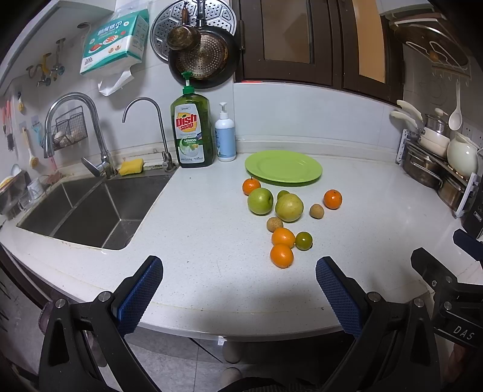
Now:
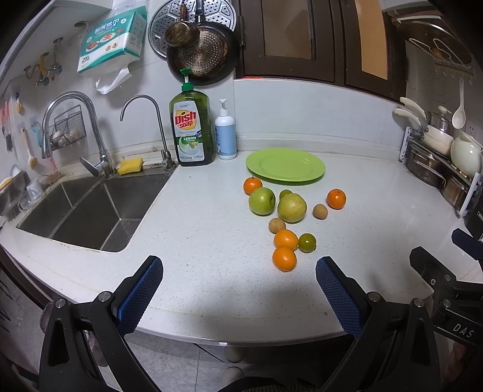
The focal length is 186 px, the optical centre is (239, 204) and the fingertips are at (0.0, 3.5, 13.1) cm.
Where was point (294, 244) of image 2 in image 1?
[291, 241]
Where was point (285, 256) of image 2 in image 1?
[282, 253]
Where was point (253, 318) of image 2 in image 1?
[252, 312]
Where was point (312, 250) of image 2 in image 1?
[309, 248]
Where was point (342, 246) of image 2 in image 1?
[338, 244]
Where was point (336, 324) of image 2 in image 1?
[333, 319]
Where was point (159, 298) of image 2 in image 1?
[160, 294]
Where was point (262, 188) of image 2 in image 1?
[260, 188]
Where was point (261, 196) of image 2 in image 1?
[260, 196]
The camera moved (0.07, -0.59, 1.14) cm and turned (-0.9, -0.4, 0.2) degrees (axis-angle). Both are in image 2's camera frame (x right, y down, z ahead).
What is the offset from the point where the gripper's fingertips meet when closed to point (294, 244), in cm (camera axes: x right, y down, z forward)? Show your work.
Match in image 1: (291, 241)
Lens distortion: small
With the camera's turn undone = (291, 241) rotated by (0.9, 0.4, -0.2) degrees = (292, 238)
Parallax in y = 238 - 244 = -6 px, too small to triangulate
Depth by eye ≈ 25.8 cm
Right of the camera ≈ 8.0 cm
Down from the camera ≈ 5.8 cm
From the fingertips = (right, down, depth) - fingertips = (8.0, 5.8, 25.8) - (0.0, 3.5, 13.1) = (8.0, 2.3, 12.7) cm
Between the fingers? no
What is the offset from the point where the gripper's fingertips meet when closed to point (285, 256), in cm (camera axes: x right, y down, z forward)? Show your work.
Match in image 1: (282, 253)
Lens distortion: small
With the camera's turn undone = (282, 253) rotated by (0.9, 0.4, -0.2) degrees = (283, 250)
Parallax in y = 250 - 256 = -6 px, too small to triangulate
Depth by eye ≈ 23.4 cm
Right of the camera ≈ 6.1 cm
Down from the camera ≈ 6.9 cm
From the fingertips = (right, down, depth) - fingertips = (6.1, 6.9, 23.4) - (0.0, 3.5, 13.1) = (6.1, 3.4, 10.3) cm
Between the fingers? no
